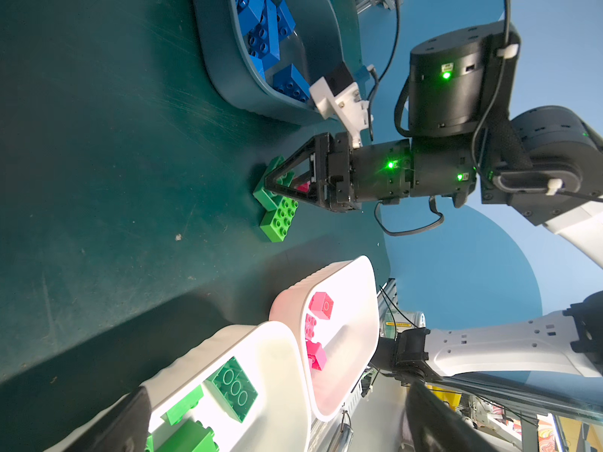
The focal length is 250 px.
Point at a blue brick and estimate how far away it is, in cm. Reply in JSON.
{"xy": [261, 40], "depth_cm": 30.4}
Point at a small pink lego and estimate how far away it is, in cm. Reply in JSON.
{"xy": [317, 353], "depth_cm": 36.2}
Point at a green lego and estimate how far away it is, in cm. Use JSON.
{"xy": [228, 383], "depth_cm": 24.8}
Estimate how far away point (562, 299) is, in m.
0.586
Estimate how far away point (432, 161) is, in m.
0.228
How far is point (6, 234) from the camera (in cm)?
15.0
